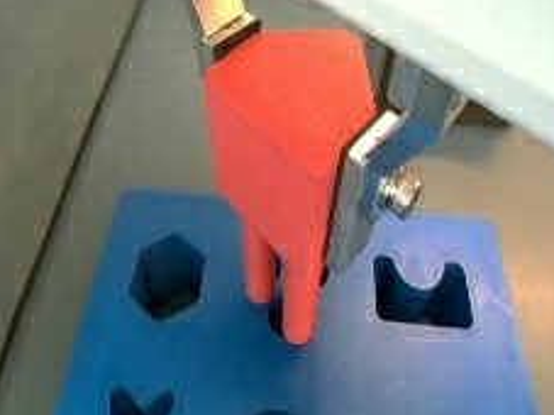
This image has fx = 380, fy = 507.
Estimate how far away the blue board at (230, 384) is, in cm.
18.7
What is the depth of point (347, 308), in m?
0.204
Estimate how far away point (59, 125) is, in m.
0.310
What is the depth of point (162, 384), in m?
0.188
